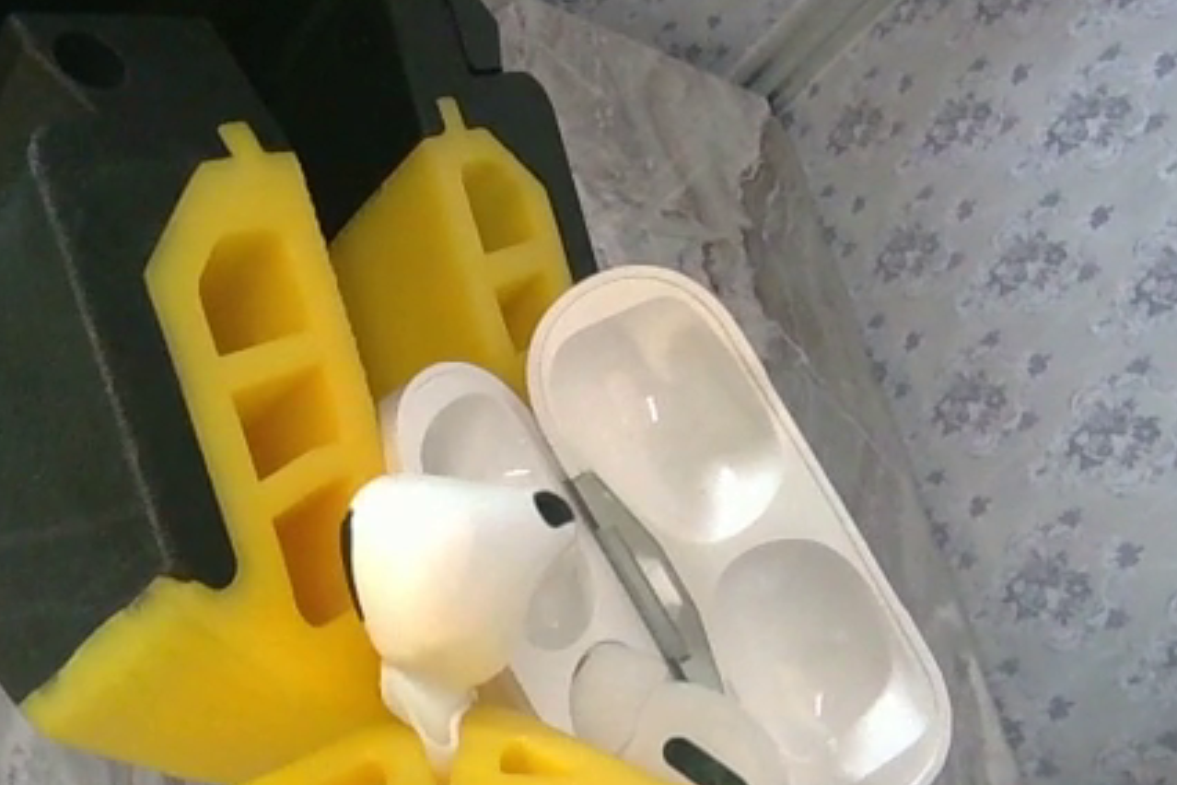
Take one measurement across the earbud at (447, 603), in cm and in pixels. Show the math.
Physical size ≈ 1.5 cm
Edge pixels: (345, 548), (516, 640)
Apparent size = sqrt((516 - 345)^2 + (640 - 548)^2) = 194 px
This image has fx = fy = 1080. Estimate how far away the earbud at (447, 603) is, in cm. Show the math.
Distance from the camera = focal length * physical size / apparent size = 1080 * 1.5 / 194 = 8.4 cm
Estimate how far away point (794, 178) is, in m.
0.75
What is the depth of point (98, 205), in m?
0.08
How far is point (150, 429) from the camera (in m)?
0.08
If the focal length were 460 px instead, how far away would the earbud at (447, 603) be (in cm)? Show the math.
Distance from the camera = focal length * physical size / apparent size = 460 * 1.5 / 194 = 3.6 cm
